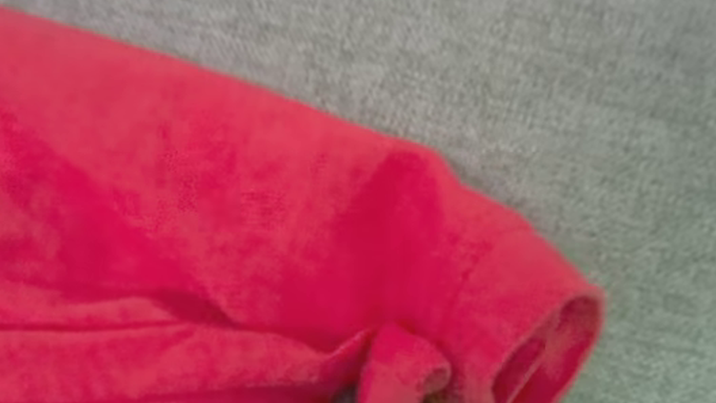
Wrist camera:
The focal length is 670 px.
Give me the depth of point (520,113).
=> Around 10.3 centimeters.
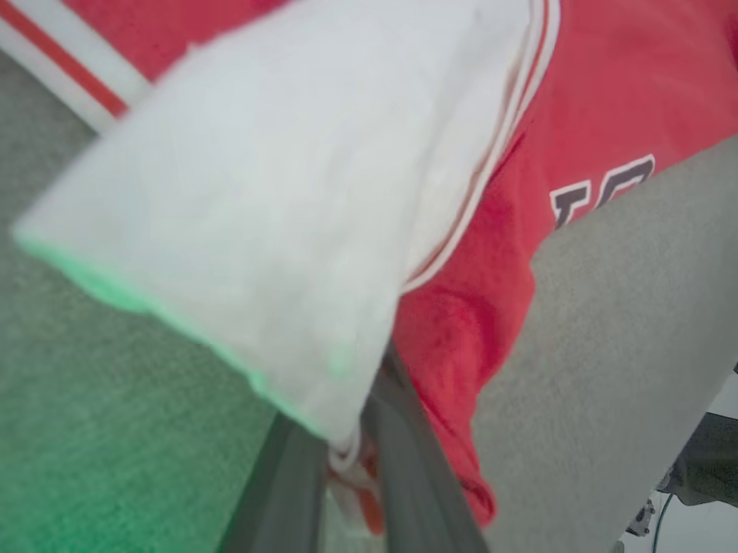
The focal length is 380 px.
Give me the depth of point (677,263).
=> Around 16.8 centimeters.
